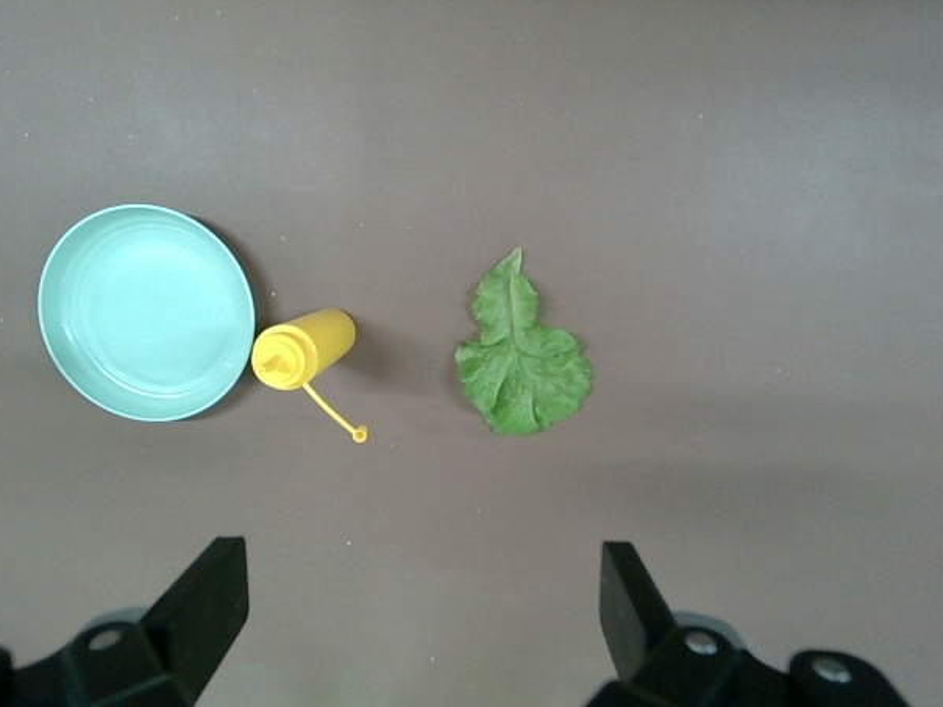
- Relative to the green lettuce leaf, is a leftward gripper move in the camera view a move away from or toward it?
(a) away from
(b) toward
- (a)
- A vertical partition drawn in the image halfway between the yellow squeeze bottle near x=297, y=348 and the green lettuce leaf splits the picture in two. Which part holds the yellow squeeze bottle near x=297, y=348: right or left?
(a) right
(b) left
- (b)
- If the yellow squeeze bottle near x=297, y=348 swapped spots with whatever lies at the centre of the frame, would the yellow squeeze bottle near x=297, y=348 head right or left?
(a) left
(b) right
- (b)
